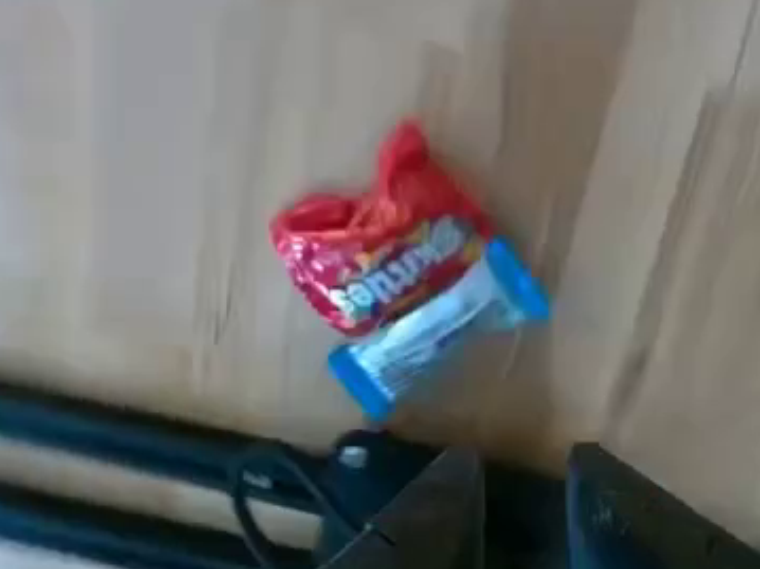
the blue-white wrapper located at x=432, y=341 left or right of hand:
left
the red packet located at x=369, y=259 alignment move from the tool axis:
left 5 centimeters, up 0 centimeters
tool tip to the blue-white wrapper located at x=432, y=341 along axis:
15 centimeters
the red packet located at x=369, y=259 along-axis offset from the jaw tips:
15 centimeters
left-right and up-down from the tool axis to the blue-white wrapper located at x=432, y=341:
left 2 centimeters, down 3 centimeters
